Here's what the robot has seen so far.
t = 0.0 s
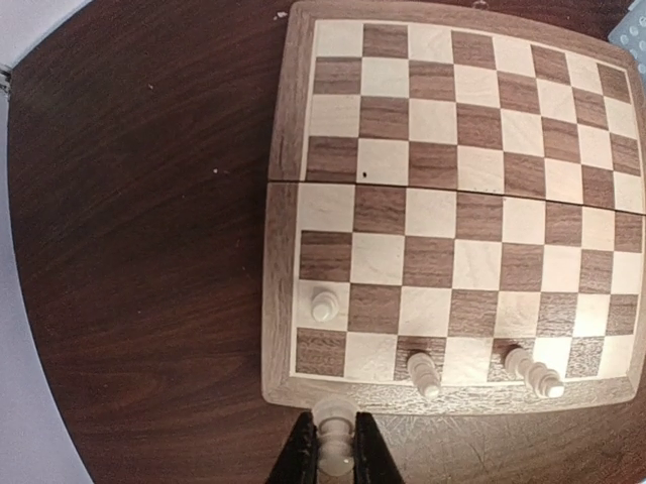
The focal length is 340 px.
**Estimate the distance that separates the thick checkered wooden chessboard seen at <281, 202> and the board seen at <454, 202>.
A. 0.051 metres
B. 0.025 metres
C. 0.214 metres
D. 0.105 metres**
D.

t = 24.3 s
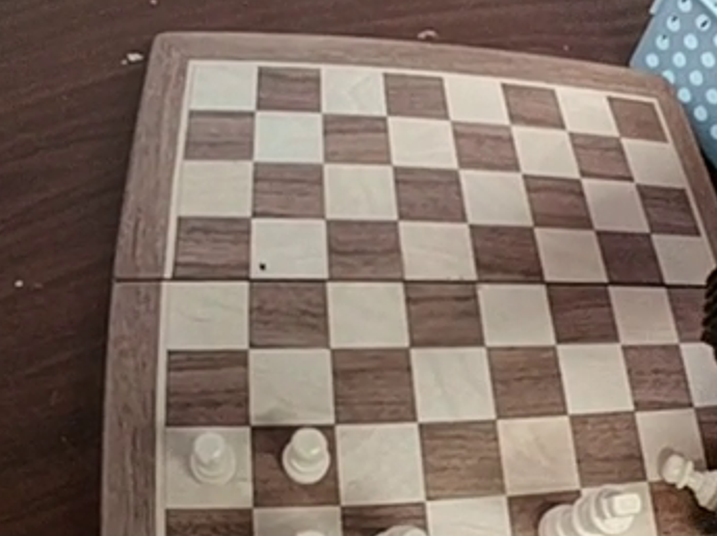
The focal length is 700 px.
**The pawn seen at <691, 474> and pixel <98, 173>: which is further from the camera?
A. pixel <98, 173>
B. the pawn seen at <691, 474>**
A.

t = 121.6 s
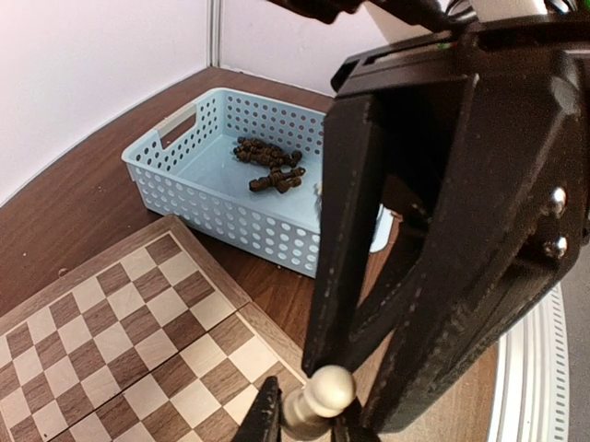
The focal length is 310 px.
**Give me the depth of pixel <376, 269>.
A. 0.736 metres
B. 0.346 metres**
B.

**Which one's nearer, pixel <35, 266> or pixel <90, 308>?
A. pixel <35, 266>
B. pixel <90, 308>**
B.

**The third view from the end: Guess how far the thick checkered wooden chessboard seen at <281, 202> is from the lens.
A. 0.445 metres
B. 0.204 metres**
B.

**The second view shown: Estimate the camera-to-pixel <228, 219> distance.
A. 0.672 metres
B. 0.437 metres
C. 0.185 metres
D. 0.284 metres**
D.

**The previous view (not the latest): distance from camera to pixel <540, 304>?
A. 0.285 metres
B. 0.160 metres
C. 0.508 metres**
A.

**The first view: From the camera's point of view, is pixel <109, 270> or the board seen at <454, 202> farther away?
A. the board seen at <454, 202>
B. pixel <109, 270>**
B.

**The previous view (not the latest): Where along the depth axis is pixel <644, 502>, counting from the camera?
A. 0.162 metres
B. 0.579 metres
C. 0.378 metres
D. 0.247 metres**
D.

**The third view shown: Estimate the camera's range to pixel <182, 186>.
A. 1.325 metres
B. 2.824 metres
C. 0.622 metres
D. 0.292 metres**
D.

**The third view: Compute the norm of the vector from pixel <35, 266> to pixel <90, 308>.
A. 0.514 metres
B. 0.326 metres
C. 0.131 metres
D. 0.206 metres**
C.

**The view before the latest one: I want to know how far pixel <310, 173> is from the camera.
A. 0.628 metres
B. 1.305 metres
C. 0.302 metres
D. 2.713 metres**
C.

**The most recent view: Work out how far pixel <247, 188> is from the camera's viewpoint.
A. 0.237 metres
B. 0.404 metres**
B.

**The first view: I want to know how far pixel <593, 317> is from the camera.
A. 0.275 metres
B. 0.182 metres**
B.

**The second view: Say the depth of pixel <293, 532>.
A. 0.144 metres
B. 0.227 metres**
B.

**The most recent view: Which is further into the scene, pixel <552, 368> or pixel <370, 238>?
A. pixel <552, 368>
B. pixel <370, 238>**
A.

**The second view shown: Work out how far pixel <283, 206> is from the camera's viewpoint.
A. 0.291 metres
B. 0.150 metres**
A.

